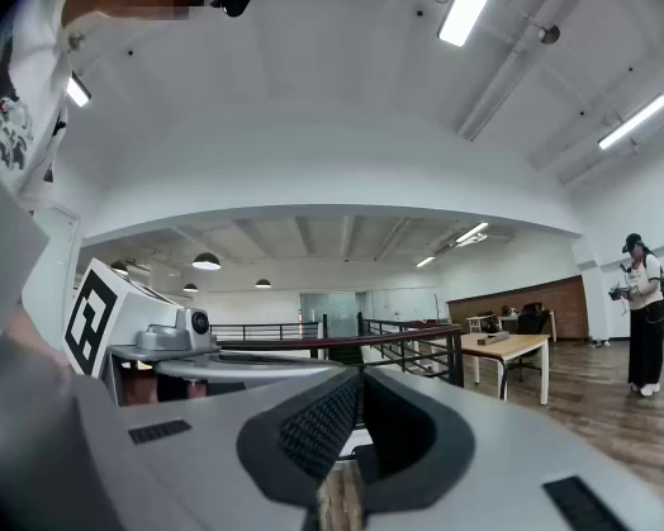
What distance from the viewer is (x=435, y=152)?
1.905 m

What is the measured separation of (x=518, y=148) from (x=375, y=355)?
18.177 ft

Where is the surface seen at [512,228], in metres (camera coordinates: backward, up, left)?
(-3.699, 1.044, -4.652)

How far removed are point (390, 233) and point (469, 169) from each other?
3.377 m

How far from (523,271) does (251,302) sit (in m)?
8.821

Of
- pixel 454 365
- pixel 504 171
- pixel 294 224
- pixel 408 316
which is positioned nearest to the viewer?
pixel 454 365

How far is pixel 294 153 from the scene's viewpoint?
1829 mm

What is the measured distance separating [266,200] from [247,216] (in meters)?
0.289

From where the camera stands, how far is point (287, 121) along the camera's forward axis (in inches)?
77.00

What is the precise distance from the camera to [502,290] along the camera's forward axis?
4.148m

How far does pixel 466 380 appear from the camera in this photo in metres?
2.181

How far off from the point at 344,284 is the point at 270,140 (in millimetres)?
5858

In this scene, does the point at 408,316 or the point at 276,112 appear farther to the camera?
the point at 408,316

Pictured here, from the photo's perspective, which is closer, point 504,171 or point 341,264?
point 504,171

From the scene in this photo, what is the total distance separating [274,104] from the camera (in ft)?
6.651

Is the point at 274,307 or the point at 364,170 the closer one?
the point at 364,170

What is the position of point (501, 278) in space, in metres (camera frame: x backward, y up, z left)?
(-4.184, -0.308, -4.737)

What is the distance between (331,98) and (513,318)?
5.640 metres

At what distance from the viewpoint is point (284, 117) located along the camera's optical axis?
6.473ft

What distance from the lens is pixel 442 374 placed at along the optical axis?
4.471 feet

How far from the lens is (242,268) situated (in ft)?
24.221

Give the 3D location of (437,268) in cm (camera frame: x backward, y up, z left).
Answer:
(-719.5, -7.4, -435.9)

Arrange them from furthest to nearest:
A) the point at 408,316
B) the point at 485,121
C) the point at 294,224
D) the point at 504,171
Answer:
the point at 408,316 → the point at 294,224 → the point at 504,171 → the point at 485,121
